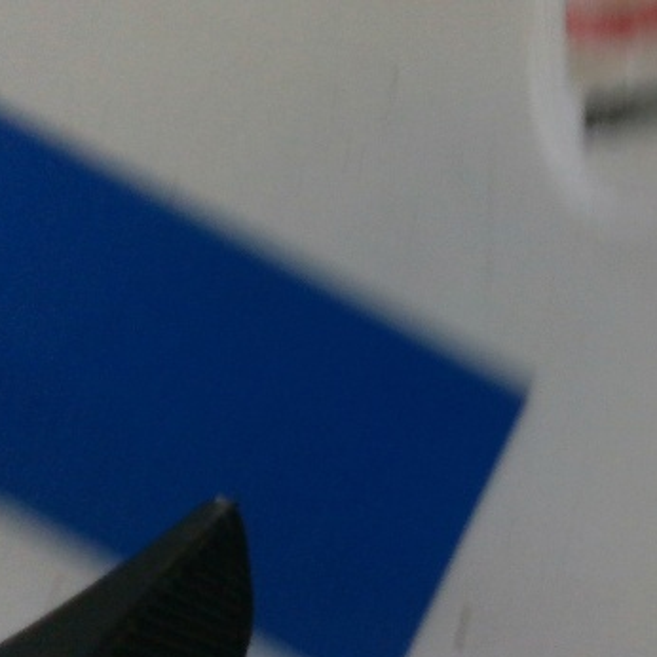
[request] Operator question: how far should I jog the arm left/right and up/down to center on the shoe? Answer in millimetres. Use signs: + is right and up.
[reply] 38, 60
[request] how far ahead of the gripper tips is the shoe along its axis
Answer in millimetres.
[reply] 129
